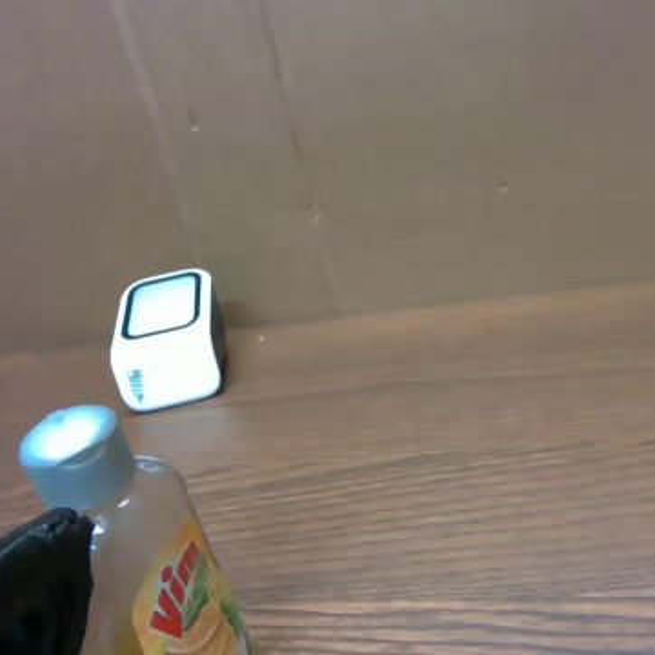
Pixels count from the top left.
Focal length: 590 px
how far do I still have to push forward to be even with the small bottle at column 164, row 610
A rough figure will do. Approximately 8 centimetres
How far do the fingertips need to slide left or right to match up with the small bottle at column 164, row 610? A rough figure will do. Left by 9 centimetres
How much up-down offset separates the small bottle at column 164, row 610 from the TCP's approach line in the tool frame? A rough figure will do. Down by 11 centimetres
